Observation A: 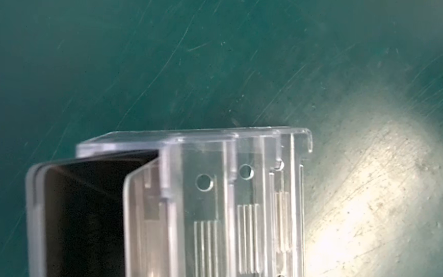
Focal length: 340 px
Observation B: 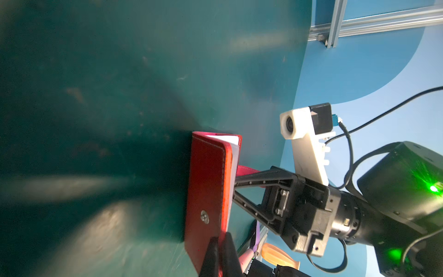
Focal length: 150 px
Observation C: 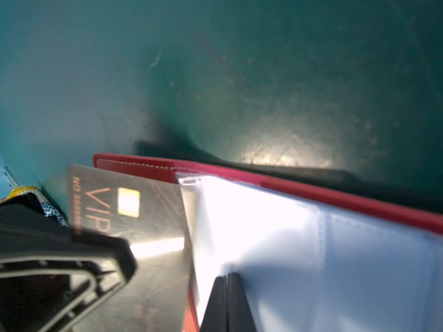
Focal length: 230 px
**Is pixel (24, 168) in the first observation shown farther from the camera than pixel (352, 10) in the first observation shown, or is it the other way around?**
pixel (352, 10) in the first observation shown

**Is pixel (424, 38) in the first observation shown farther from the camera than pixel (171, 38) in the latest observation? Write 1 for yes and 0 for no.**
1

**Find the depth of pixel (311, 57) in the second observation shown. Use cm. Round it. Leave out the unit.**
57

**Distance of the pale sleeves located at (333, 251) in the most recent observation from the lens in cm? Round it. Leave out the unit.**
6

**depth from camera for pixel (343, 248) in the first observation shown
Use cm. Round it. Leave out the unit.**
21

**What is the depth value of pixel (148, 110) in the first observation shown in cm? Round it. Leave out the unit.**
18

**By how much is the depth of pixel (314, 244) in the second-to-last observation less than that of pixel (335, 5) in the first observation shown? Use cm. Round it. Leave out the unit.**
5

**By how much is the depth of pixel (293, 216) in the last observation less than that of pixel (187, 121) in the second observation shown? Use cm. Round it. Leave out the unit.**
6

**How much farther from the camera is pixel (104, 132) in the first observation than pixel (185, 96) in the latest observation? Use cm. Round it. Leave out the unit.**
9

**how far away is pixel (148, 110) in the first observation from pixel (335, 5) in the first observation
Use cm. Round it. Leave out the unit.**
12

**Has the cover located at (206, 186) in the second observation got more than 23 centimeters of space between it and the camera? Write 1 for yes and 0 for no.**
0

